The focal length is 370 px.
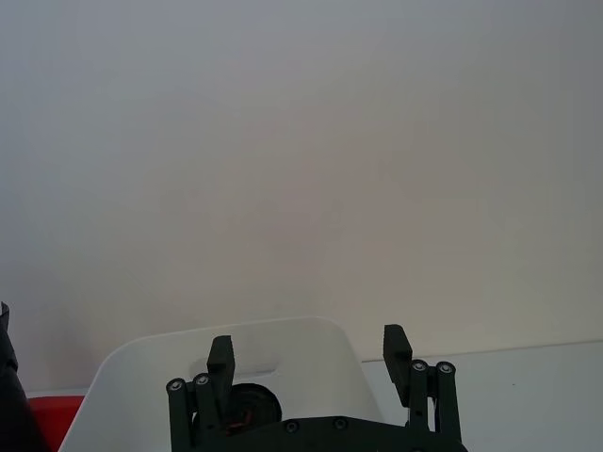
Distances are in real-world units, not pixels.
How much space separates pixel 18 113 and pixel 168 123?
12.1 cm

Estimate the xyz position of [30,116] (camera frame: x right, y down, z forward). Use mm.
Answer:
(-223, -92, 305)

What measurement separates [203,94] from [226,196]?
9.1 cm

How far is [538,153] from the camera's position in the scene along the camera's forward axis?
0.35 m

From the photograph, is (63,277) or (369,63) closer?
(369,63)

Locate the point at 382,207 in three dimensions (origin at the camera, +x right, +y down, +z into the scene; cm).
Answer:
(8.0, -1.8, 36.1)

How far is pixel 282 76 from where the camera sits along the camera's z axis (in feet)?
1.01

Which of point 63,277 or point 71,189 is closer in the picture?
point 71,189

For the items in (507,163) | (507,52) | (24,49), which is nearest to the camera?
(24,49)

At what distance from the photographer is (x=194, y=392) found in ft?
0.45

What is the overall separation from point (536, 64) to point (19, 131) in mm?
446

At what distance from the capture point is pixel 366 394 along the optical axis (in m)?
0.25

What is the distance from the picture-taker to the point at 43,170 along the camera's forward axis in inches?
12.74

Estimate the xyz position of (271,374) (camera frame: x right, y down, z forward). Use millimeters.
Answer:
(-25, 137, 343)

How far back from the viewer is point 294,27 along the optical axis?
0.29m

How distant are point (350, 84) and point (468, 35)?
0.10 m

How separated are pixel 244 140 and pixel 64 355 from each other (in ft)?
1.02

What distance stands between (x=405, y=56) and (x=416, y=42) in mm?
14

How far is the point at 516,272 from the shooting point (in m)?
0.40

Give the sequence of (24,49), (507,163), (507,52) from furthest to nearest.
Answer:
(507,163)
(507,52)
(24,49)

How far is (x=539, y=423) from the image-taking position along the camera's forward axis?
1.139ft

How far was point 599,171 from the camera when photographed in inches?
14.28
